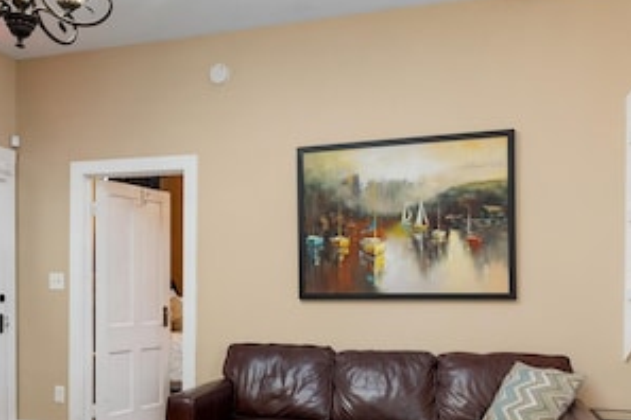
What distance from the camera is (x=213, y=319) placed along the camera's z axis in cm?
412

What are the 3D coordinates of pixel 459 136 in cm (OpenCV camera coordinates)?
(83, -41, 390)

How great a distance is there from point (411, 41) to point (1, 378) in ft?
12.2

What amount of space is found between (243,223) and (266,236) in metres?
0.19

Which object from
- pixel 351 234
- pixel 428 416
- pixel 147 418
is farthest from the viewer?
pixel 147 418

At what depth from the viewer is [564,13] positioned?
3.90 m

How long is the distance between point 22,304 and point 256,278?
6.26 ft

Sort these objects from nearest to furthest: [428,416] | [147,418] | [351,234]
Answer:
[428,416]
[351,234]
[147,418]

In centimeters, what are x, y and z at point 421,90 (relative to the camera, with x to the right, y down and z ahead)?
(62, -70, 402)

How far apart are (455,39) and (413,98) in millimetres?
413

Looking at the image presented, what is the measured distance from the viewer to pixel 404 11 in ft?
13.5

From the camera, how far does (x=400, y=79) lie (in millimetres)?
4065

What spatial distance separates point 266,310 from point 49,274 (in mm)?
1741

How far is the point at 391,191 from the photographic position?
3.93 meters

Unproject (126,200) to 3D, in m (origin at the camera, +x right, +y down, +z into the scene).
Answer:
(-1.52, -0.07, 4.80)

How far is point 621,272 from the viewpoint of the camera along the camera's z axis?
12.0 feet

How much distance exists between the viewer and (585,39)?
3.86 m

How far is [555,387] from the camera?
3.10m

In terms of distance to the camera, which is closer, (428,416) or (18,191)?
(428,416)

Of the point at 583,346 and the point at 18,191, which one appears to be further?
the point at 18,191

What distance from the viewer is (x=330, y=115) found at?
4.13 m

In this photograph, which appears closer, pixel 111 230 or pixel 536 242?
pixel 536 242

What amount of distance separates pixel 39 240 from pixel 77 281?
47 centimetres
